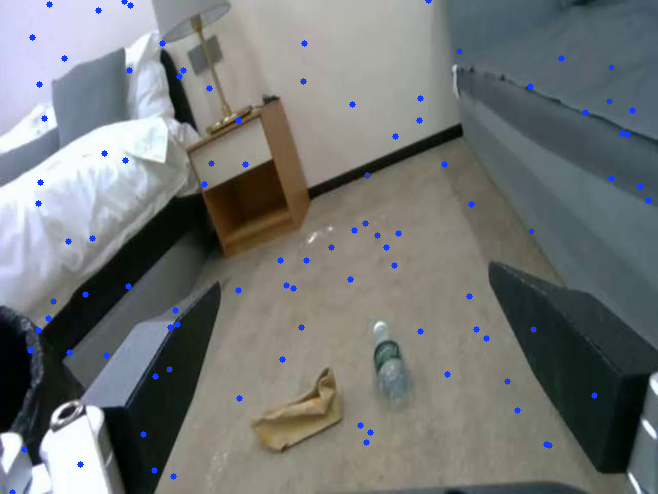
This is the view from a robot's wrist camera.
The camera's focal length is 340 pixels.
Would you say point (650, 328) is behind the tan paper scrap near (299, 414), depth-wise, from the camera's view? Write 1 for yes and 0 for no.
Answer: 0
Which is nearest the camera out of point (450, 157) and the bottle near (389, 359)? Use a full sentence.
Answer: Between point (450, 157) and the bottle near (389, 359), the lens is nearest to the bottle near (389, 359).
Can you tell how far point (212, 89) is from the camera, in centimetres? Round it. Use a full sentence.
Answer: Seen from the camera, point (212, 89) lies at a depth of 176 centimetres.
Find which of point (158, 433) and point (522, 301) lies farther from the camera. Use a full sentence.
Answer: Checking point (158, 433) against point (522, 301), the farther from the camera turns out to be point (522, 301).
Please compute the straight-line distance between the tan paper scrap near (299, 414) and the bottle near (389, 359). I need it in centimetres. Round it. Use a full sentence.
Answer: Going straight from the tan paper scrap near (299, 414) to the bottle near (389, 359) covers 20 centimetres.
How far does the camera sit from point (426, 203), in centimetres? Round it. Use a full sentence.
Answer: The camera sees point (426, 203) at a depth of 125 centimetres.
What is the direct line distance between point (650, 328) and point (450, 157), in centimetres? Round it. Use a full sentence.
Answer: Point (650, 328) and point (450, 157) sit about 118 centimetres from each other.
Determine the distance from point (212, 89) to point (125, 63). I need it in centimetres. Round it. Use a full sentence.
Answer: The actual distance between point (212, 89) and point (125, 63) is close to 40 centimetres.
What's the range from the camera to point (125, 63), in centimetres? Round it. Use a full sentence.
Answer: From the viewpoint of this photo, point (125, 63) is 155 centimetres away.
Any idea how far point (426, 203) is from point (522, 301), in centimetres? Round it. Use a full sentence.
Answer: Point (426, 203) and point (522, 301) are 119 centimetres apart.
